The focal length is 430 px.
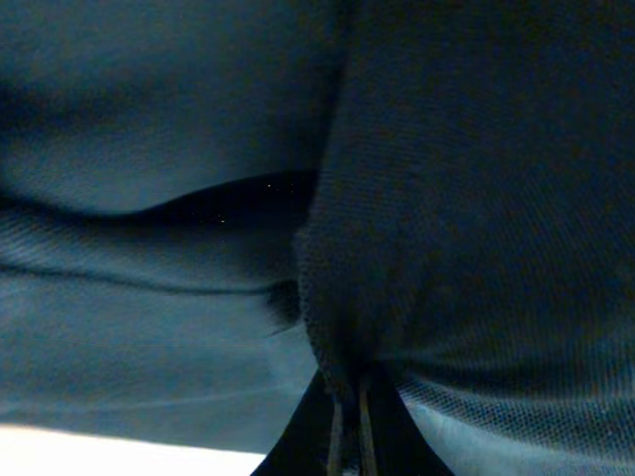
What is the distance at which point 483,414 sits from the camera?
0.361 ft

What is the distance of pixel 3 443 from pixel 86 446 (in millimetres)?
31

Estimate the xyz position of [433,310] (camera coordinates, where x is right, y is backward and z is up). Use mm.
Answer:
(28, -103, -18)

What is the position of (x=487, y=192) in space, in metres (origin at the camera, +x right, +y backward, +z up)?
(0.038, -0.092, 0.010)

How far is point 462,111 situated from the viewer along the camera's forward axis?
84mm

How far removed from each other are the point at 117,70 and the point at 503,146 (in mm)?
76

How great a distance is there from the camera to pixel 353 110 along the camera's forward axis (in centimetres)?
8.6

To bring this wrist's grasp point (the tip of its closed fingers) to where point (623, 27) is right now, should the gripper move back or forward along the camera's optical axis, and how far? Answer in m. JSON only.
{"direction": "back", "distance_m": 0.018}

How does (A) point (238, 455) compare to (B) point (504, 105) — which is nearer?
(B) point (504, 105)

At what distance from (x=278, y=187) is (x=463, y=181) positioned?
4.0 cm

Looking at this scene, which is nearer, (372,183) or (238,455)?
(372,183)

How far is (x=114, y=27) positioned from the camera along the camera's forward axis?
77 millimetres

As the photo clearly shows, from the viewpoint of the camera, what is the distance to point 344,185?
0.09 meters

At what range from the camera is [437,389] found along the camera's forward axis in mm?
109

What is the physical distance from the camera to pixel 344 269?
0.10 meters

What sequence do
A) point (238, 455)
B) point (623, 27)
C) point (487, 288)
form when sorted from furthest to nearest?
point (238, 455) > point (487, 288) > point (623, 27)

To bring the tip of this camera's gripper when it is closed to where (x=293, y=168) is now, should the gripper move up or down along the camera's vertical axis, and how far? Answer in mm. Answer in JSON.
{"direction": "up", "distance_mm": 49}

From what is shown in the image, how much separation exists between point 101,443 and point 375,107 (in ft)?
0.48

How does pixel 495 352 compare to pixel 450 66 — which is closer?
pixel 450 66

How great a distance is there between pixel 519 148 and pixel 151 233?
8.1 centimetres

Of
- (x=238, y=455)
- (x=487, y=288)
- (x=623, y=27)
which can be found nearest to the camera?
(x=623, y=27)

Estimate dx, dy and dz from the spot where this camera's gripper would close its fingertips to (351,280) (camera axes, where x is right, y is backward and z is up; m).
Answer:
(0.001, -0.002, 0.025)

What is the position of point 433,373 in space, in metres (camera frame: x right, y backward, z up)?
(0.030, -0.109, -0.035)

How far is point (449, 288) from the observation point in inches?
4.00

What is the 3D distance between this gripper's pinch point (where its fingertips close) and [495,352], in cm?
4.1

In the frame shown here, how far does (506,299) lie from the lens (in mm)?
102

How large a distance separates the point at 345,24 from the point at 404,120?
0.069 ft
